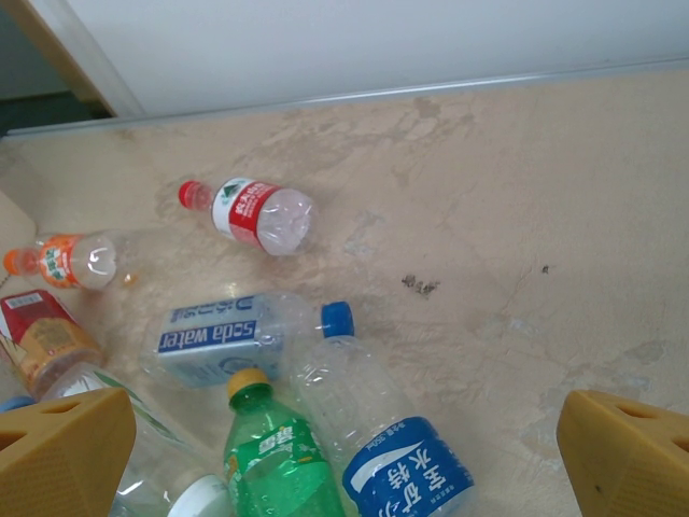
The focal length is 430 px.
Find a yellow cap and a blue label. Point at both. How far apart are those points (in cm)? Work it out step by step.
Yellow cap: pixel (252, 376), depth: about 30.6 cm
Blue label: pixel (240, 331), depth: about 30.5 cm
Offset in the image plane: about 3.4 cm
Depth offset = 30.6 - 30.5 = 0.1 cm
Total distance = sqrt(offset in the image plane^2 + depth offset^2) = sqrt(3.4^2 + 0.1^2) = 3.4 cm
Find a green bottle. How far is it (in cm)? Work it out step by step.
Location: (278, 474)
Edge pixels: (224, 462), (314, 437)
Apparent size = sqrt((314 - 224)^2 + (462 - 437)^2) = 93 px
Actual size: about 5.6 cm
Depth = focal length * actual size / apparent size = 430 * 5.6 / 93 = 25.9 cm
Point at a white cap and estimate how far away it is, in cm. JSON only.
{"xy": [207, 498], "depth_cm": 25.0}
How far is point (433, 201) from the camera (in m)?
0.408
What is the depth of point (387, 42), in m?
0.565
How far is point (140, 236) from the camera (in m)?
0.488
